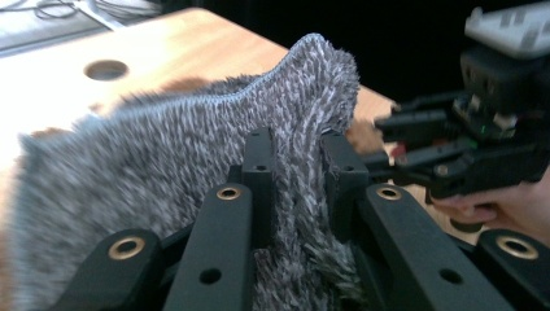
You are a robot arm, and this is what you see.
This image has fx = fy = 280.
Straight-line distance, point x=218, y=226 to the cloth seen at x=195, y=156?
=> 8.6 cm
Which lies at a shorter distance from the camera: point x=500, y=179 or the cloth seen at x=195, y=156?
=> the cloth seen at x=195, y=156
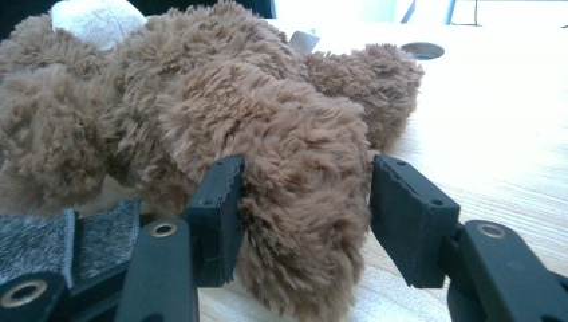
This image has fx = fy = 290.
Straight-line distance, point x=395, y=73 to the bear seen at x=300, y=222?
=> 14.2 cm
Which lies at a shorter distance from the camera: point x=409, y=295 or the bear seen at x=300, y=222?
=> the bear seen at x=300, y=222
